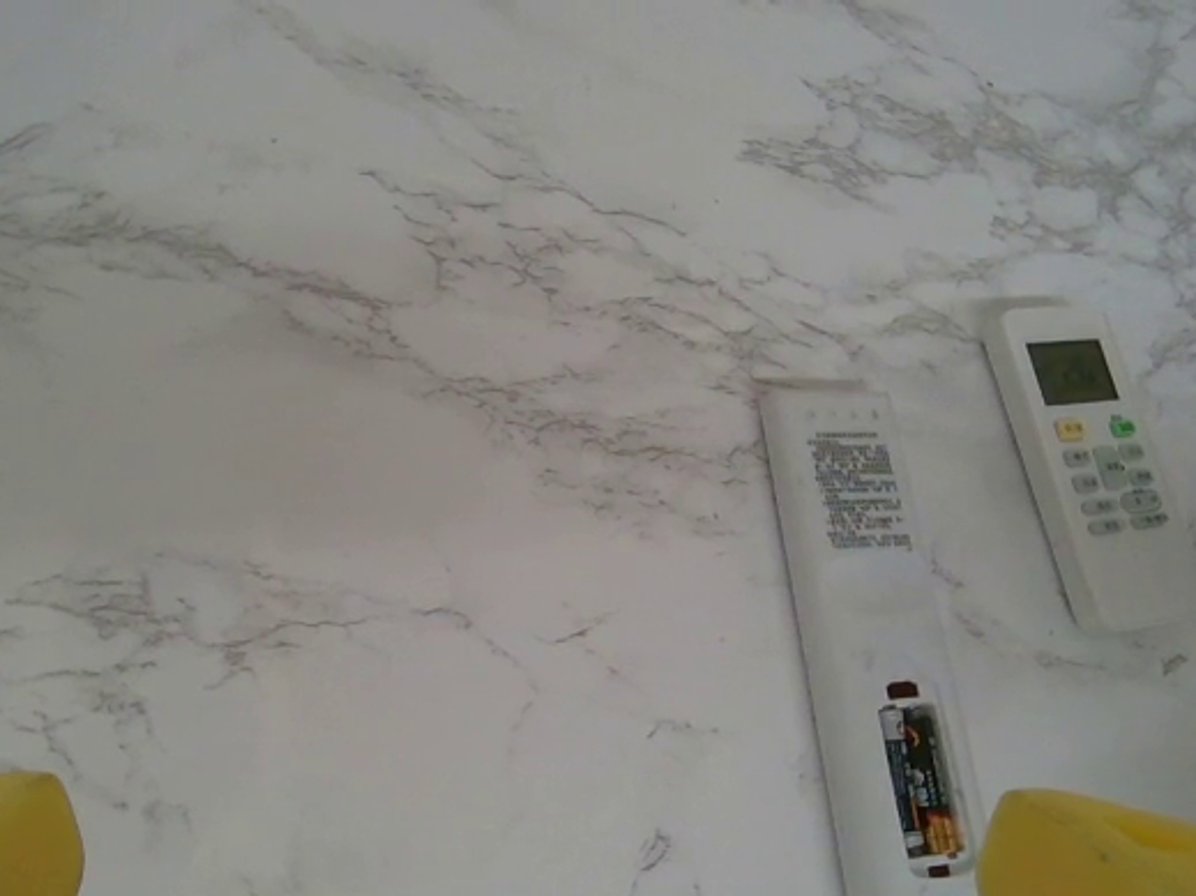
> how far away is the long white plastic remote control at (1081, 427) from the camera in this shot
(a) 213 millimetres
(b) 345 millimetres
b
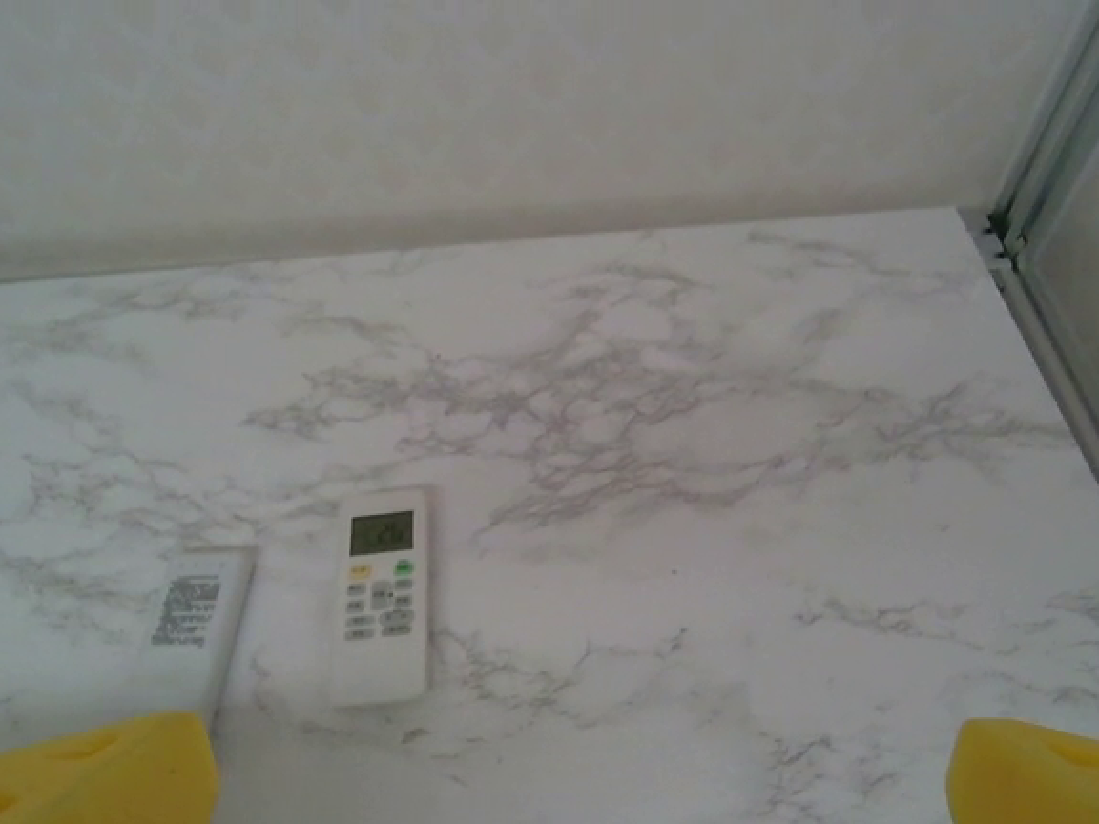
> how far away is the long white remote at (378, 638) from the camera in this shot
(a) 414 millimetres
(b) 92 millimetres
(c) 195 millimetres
a
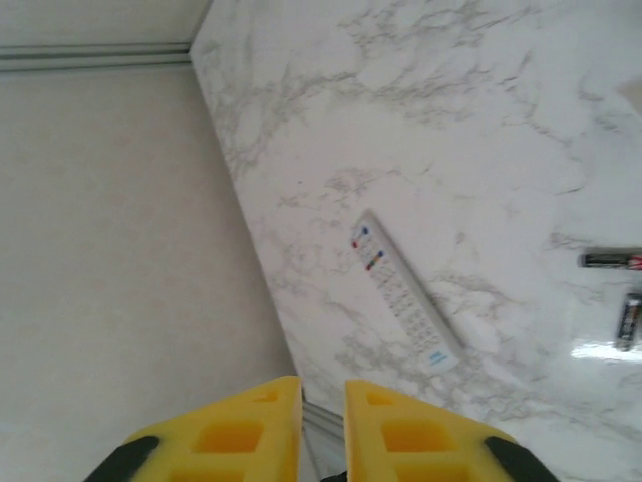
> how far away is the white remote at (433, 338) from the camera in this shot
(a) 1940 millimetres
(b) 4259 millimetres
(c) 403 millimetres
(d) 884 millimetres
c
